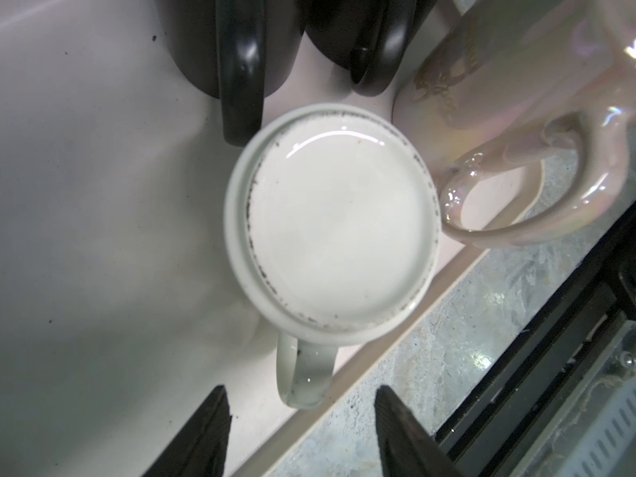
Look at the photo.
the inverted white mug located at (x=336, y=223) width (real): 3.0 inches.
viewer distance to the inverted white mug located at (x=336, y=223): 3.6 inches.
